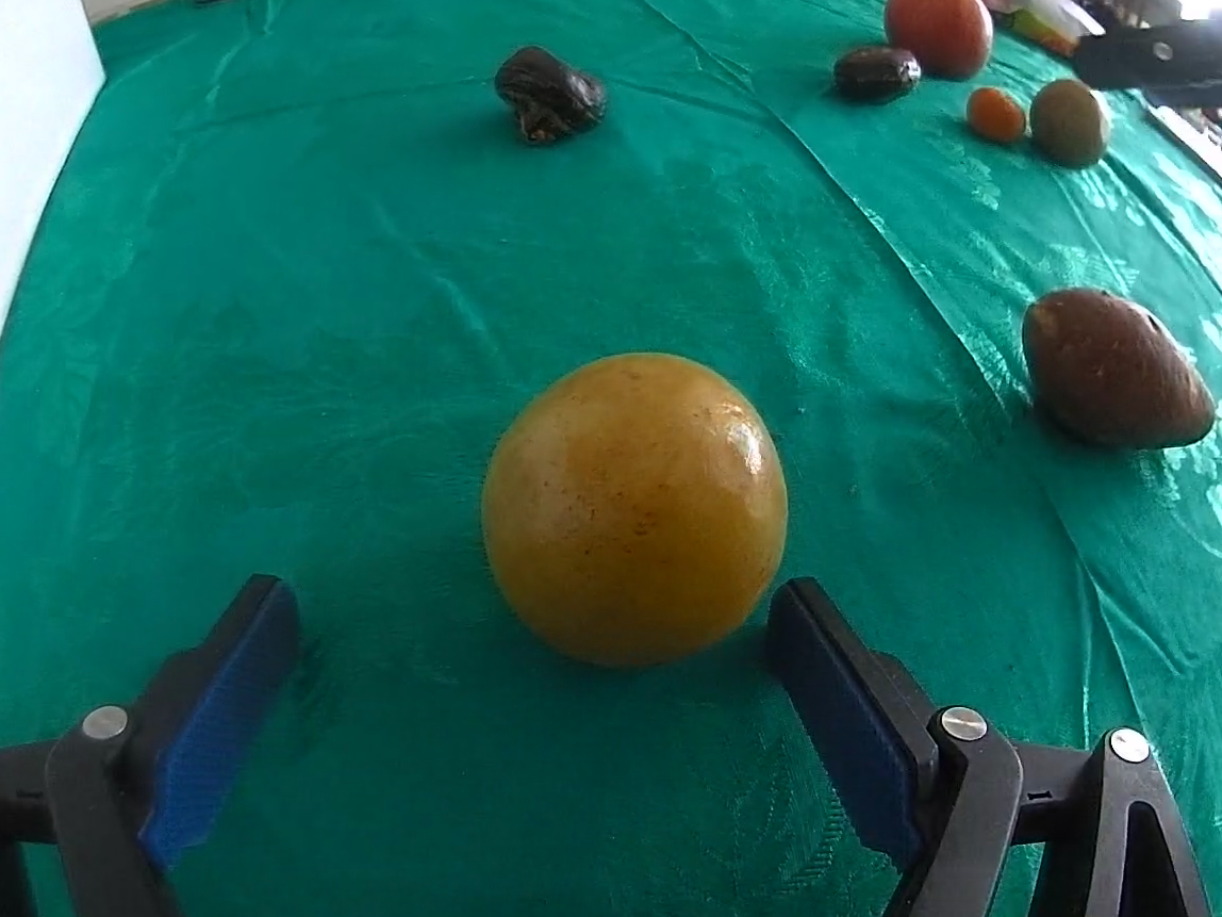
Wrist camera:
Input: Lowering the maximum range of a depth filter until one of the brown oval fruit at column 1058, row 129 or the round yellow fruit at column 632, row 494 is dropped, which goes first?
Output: The brown oval fruit.
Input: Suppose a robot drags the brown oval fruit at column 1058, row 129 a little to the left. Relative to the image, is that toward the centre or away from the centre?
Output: Toward the centre.
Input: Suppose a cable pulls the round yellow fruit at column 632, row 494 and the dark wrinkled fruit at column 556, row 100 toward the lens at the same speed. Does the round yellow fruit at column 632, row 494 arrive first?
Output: Yes.
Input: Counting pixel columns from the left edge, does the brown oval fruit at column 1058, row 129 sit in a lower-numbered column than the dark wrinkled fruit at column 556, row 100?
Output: No.
